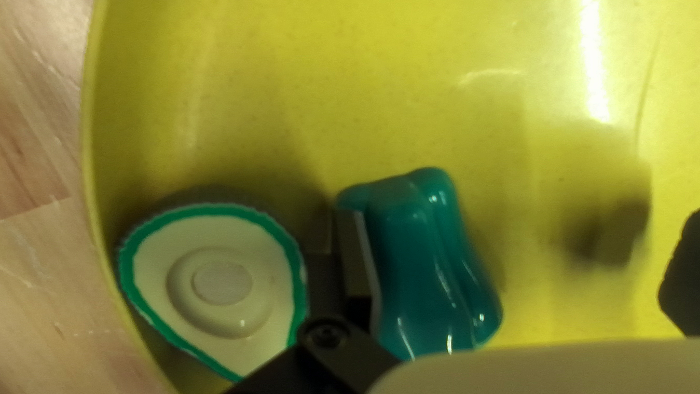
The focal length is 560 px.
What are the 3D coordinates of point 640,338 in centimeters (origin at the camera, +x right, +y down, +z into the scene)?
(9.4, 4.7, 18.9)

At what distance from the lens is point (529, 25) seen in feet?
0.473

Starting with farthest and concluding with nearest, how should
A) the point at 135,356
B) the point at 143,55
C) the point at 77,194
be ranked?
the point at 135,356
the point at 77,194
the point at 143,55

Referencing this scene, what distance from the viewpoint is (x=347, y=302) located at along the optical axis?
0.108 meters

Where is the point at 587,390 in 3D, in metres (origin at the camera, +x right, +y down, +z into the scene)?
(0.031, 0.025, 0.074)

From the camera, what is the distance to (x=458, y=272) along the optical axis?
0.146 metres

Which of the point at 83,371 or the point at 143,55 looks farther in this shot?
the point at 83,371

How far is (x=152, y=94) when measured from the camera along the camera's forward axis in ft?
0.453

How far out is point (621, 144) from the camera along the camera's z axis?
0.526ft

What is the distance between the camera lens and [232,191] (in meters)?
0.148

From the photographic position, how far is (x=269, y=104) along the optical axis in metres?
0.144

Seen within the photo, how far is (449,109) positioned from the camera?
0.151 meters

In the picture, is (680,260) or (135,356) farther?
(135,356)

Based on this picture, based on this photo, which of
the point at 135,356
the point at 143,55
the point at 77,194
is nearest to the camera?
the point at 143,55

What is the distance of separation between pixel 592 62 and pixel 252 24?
0.086 metres

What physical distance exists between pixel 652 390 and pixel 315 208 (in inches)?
3.92

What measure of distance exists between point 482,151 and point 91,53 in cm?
10.2

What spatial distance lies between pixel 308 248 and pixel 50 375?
0.104 metres

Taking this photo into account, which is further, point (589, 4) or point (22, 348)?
point (22, 348)

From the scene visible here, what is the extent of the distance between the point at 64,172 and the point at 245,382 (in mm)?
91

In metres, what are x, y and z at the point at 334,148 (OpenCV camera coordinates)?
(-0.004, -0.013, 0.152)

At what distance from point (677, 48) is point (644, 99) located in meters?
0.014

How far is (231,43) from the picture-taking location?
0.137 metres
